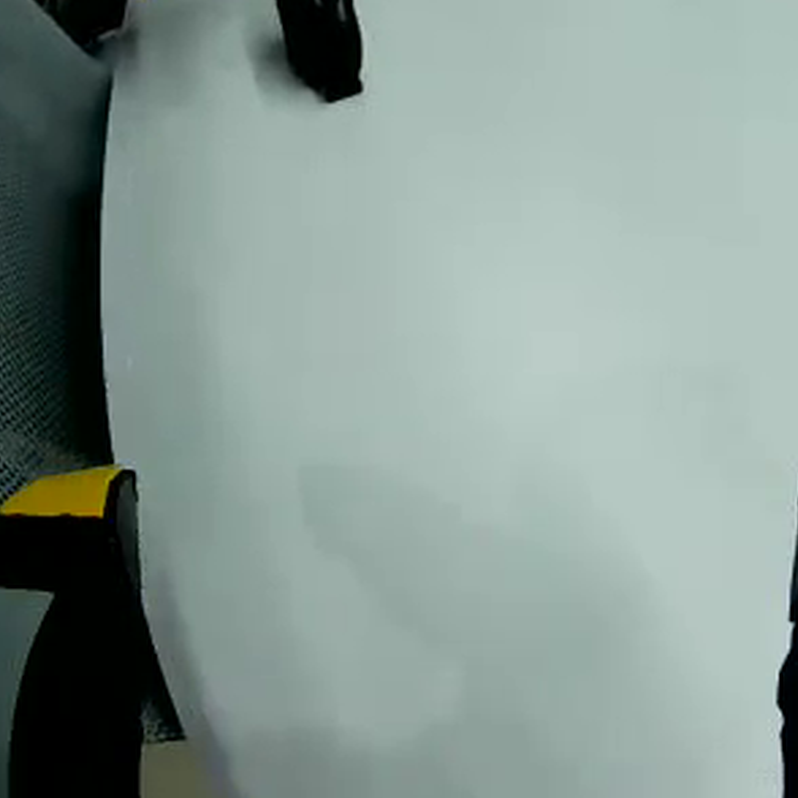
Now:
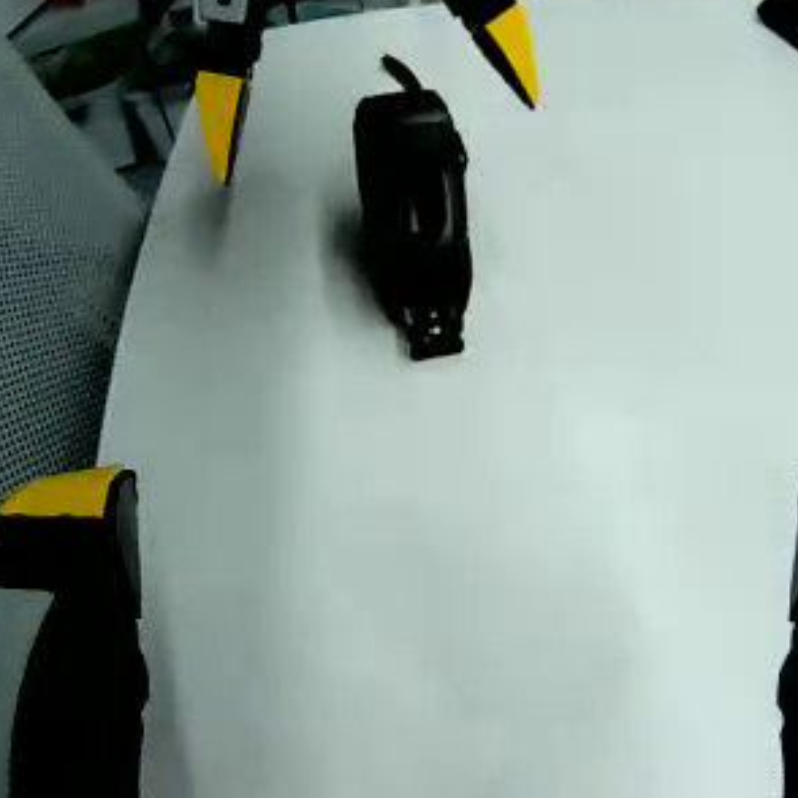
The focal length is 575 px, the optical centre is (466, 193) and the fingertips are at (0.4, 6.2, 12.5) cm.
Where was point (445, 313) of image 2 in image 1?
[345, 67]
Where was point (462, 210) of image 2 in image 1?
out of view
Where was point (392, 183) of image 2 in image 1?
out of view
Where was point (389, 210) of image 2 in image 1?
out of view
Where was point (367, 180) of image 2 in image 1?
out of view
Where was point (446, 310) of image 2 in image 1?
[347, 72]
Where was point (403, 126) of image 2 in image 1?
out of view
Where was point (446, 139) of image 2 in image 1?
out of view
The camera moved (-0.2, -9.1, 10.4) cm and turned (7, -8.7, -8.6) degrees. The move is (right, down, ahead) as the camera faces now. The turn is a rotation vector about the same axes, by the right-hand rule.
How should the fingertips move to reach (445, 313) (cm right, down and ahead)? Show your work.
In image 1: (345, 67)
Lens distortion: small
With the camera's turn undone = (345, 67) rotated by (-7, 8.7, 8.6) degrees = (449, 131)
Shift in y = 131 − 313 = -182 px
Pixels from centre = 131 − 193 = -62 px
Depth = (focal length × move down − pixels from centre × move ahead) / shift = (575 × (-9.1) − (-62) × 10.4) / (-182) = (-5232.5 − (-644.8)) / (-182) = -4587.7 / (-182) = 25.2 cm
Right of the camera = (x − centre x) × depth / focal length = (445 − 466) × 25.2 / 575 = -0.9 cm
Down from the camera = (y − centre y) × depth / focal length = (313 − 193) × 25.2 / 575 = 5.3 cm
From the fingertips = (right, down, depth) − fingertips = (-0.9, 5.3, 25.2) − (0.4, 6.2, 12.5) = (-1.3, -0.9, 12.7) cm
If I closed now, would that point be between the fingertips? no
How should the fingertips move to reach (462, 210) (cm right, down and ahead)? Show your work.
In image 1: out of view, so can't triangulate
Depth ≈ 23.9 cm
Right of the camera = (x − centre x) × depth / focal length = (462 − 466) × 23.9 / 575 = -0.2 cm
Down from the camera = (y − centre y) × depth / focal length = (210 − 193) × 23.9 / 575 = 0.7 cm
From the fingertips = (right, down, depth) − fingertips = (-0.2, 0.7, 23.9) − (0.4, 6.2, 12.5) = (-0.6, -5.5, 11.4) cm
If I closed now, would that point be between the fingertips? no
